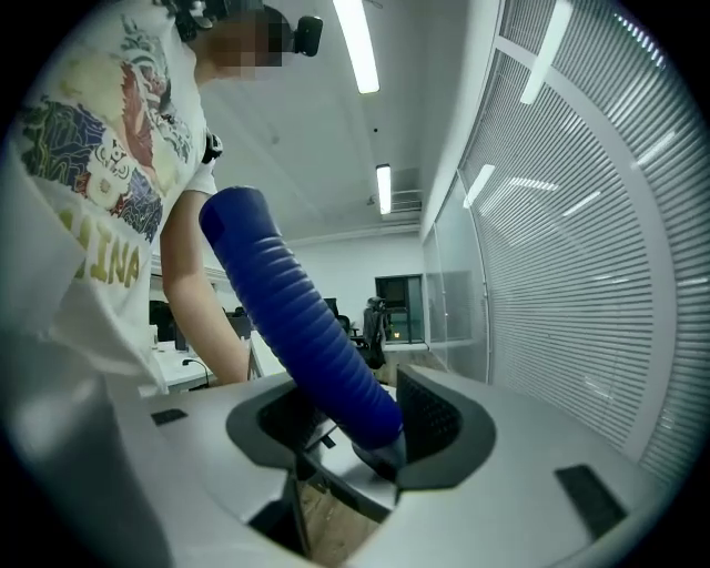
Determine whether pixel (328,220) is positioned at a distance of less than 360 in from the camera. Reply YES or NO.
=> YES.
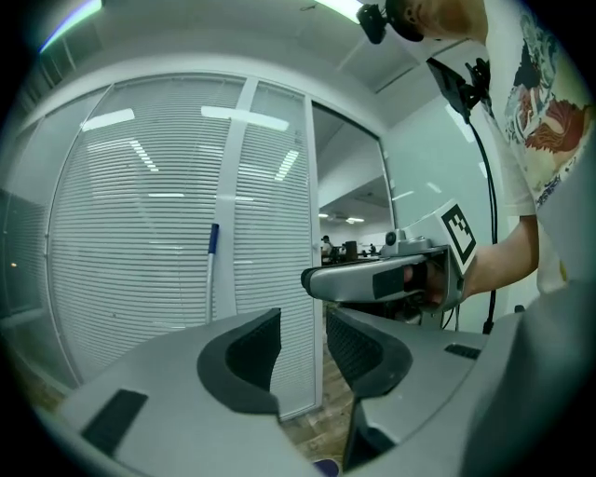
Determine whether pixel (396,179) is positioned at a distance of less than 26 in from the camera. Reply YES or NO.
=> NO.
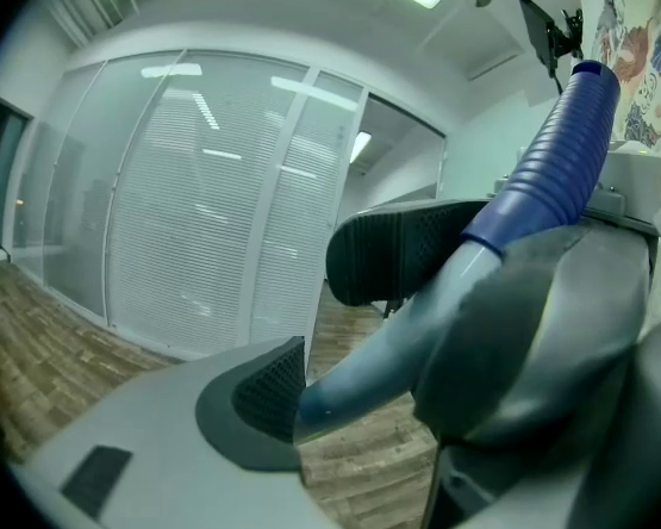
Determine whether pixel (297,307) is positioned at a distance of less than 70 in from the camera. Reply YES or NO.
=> YES.
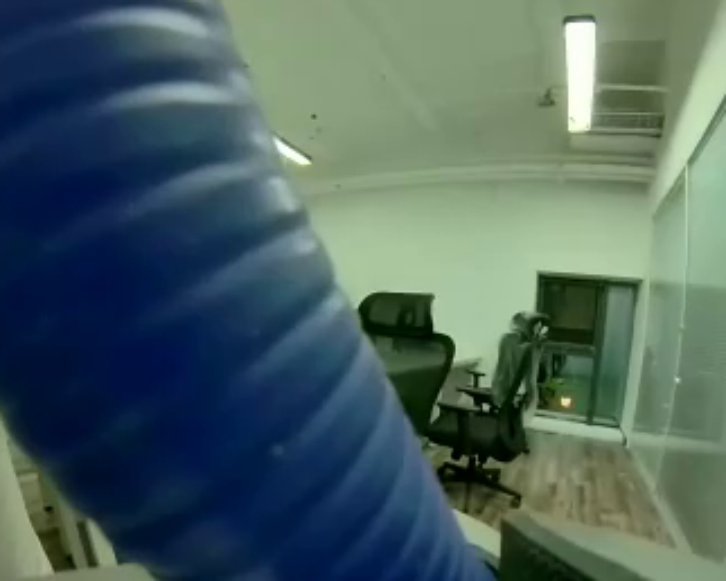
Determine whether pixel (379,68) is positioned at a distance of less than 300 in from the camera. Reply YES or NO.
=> YES.
